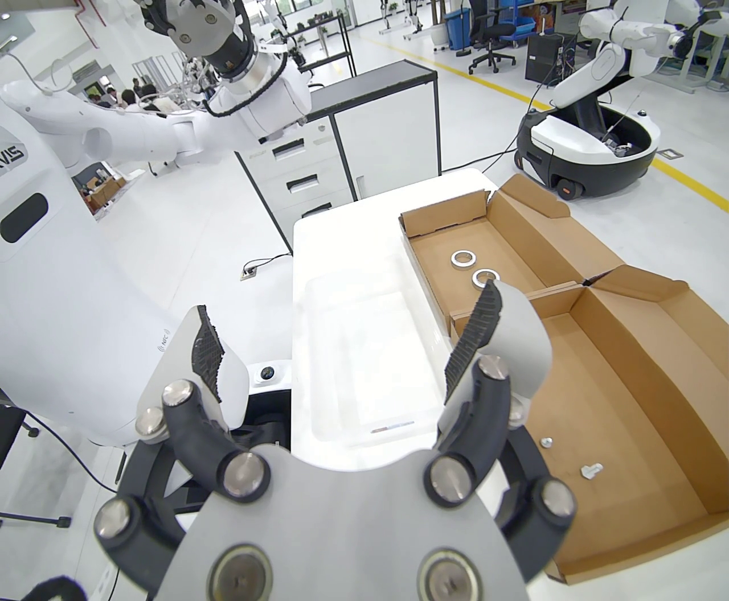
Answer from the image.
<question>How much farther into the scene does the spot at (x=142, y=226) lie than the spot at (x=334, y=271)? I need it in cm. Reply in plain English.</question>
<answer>I'd say 245.1 cm.</answer>
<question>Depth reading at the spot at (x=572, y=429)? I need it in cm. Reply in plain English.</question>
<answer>34.3 cm.</answer>
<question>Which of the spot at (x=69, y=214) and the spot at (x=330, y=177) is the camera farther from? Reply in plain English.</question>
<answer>It's the spot at (x=330, y=177).</answer>
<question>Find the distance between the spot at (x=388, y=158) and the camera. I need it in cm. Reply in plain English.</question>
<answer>Approximately 104.7 cm.</answer>
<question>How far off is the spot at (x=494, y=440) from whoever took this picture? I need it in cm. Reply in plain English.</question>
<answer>Around 6.5 cm.</answer>
